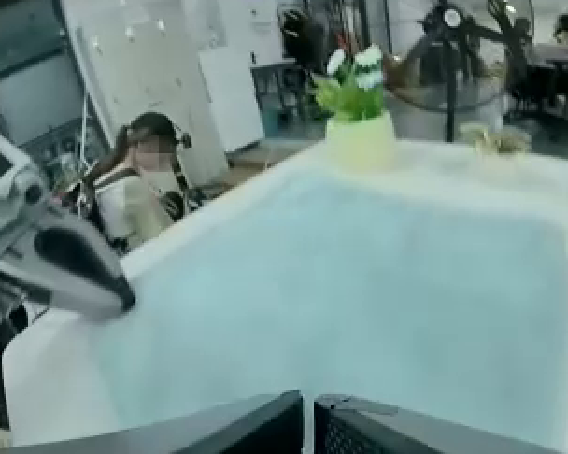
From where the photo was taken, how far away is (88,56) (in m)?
1.908

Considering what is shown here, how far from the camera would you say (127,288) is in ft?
0.730

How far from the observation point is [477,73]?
100.0 centimetres

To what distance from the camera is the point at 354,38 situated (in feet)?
15.215

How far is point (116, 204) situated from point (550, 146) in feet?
9.166

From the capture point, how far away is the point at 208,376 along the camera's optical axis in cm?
17.7

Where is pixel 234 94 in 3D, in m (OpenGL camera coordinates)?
(-0.507, 1.336, -2.750)

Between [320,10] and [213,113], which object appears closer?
[213,113]

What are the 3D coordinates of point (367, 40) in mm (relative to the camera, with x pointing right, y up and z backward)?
(1531, 3667, -4900)

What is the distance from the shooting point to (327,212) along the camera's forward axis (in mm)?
341

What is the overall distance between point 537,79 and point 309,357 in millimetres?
2721

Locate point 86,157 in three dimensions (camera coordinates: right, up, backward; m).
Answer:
(-1.996, 0.731, -2.591)

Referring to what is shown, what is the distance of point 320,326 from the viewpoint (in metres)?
0.196

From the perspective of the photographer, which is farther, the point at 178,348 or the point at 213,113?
the point at 213,113

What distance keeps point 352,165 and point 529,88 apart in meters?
2.464

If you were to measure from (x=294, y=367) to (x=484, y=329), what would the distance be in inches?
5.19

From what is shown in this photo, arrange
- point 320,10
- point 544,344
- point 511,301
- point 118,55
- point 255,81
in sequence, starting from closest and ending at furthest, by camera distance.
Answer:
point 544,344, point 511,301, point 118,55, point 255,81, point 320,10

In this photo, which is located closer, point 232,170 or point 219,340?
point 219,340

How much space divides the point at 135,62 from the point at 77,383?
2.657m

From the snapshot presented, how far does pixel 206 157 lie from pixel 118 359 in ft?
8.984

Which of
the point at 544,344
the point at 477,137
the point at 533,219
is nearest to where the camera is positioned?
the point at 544,344

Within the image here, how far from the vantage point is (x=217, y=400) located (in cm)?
16.0

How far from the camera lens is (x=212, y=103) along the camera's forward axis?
2642 mm
